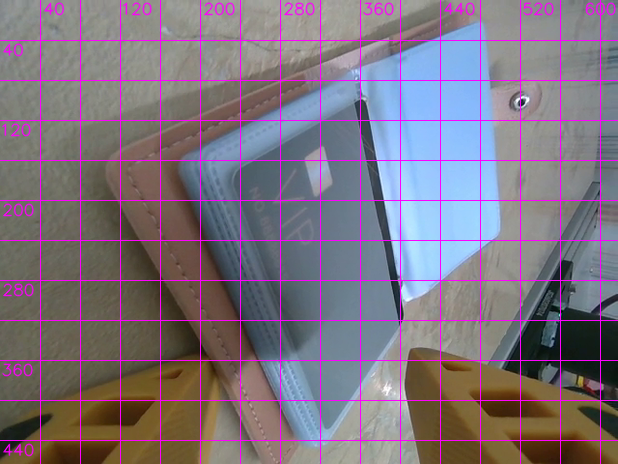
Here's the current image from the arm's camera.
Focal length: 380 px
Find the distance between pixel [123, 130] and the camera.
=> About 2.9 inches
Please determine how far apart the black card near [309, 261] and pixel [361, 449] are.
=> About 4.4 inches
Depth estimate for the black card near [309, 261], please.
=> About 3.9 inches
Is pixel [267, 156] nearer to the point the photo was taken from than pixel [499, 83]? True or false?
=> True
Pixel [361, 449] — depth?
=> About 6.4 inches
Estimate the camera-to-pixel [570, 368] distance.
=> About 14.2 inches
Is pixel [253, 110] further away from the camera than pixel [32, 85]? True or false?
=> True
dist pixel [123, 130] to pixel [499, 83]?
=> About 8.4 inches
